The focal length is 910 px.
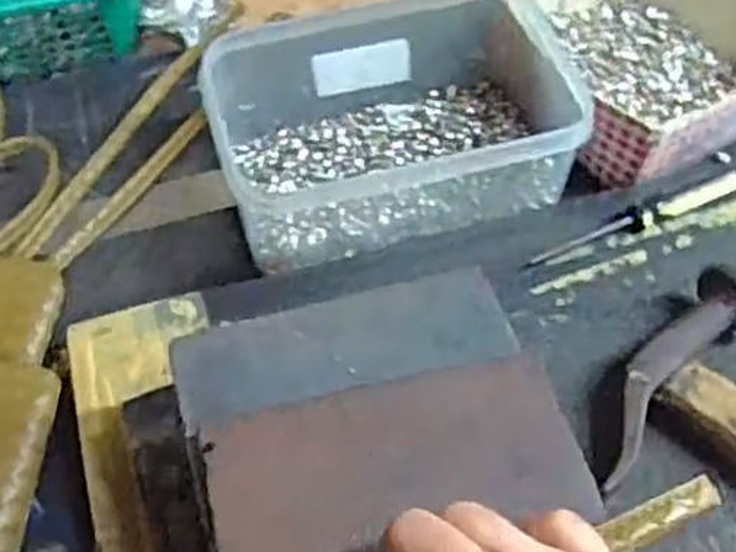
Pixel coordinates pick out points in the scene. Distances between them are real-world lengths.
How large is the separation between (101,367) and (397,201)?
194 millimetres

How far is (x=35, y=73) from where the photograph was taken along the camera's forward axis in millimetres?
608

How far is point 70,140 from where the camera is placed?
0.567 metres

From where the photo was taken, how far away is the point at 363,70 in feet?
1.811

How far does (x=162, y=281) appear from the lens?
50.5cm

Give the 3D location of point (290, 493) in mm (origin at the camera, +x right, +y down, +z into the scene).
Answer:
(-28, 78, 318)

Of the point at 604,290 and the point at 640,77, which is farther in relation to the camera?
the point at 640,77

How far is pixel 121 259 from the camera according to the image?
519 millimetres

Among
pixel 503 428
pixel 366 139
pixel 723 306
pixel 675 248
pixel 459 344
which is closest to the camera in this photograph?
pixel 503 428

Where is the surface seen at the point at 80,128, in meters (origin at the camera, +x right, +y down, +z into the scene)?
(-0.182, -0.093, 0.574)

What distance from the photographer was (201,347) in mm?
371

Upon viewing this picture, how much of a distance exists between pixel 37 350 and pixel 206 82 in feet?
0.551

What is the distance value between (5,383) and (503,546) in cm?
29.8

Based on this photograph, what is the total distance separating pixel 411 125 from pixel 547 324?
16.4 cm

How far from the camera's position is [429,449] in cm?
32.6

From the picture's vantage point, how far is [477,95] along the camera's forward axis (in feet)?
1.887

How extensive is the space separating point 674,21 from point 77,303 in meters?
0.413

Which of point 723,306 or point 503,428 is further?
point 723,306

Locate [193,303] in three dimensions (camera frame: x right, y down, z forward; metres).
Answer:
(-0.092, 0.015, 0.472)

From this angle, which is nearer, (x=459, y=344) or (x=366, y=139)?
(x=459, y=344)

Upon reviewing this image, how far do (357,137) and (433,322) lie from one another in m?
0.207

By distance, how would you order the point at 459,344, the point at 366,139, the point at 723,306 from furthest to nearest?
the point at 366,139 → the point at 723,306 → the point at 459,344

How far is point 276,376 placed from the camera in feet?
1.192
